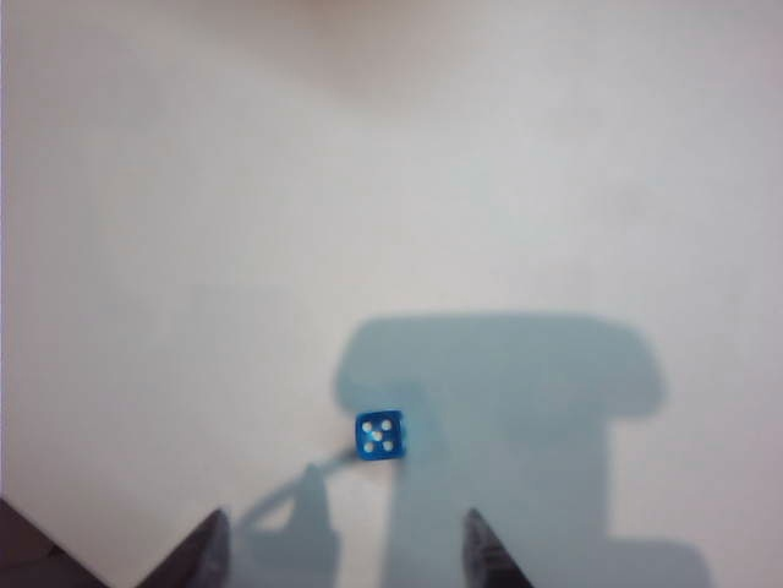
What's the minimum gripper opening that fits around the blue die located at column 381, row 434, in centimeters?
1.1 centimeters
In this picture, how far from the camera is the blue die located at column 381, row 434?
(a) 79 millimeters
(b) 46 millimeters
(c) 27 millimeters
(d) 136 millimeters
(d) 136 millimeters
